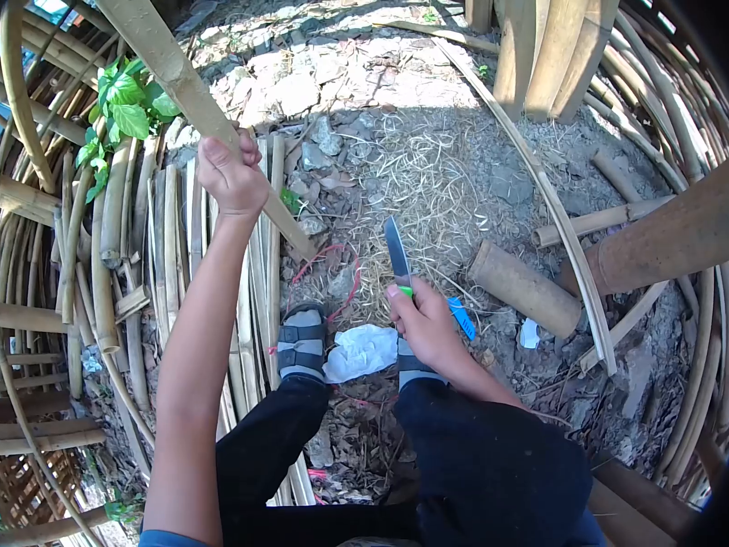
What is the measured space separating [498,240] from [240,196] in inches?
20.42

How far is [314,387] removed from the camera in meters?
0.48

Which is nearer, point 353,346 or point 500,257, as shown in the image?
point 500,257

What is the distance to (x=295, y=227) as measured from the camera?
492 millimetres

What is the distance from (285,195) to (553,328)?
0.66 meters

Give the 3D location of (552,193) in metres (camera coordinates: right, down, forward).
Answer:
(0.372, -0.156, 0.444)

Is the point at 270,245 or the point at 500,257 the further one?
the point at 270,245

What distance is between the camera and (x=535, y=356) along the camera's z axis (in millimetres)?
515

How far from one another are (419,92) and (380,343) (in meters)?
0.69

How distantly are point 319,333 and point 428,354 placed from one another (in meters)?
0.30

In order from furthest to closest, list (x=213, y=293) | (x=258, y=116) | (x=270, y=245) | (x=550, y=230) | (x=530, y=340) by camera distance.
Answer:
(x=258, y=116) > (x=270, y=245) > (x=530, y=340) > (x=550, y=230) > (x=213, y=293)

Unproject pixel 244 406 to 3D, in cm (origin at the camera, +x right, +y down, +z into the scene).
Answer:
(-26.8, 30.4, 54.3)

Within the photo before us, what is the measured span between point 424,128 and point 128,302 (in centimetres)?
92.7

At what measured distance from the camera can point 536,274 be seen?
1.551 feet

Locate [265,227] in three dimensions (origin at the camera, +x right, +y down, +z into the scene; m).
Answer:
(-0.225, -0.106, 0.609)

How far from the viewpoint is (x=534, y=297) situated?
1.516 feet

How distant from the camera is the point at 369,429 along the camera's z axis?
1.812 ft

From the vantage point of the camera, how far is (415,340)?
30.4cm

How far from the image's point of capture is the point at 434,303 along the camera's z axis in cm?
31.8

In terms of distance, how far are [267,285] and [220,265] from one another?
33.9 cm

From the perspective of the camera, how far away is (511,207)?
1.858 ft

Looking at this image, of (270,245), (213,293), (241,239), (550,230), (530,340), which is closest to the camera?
(213,293)
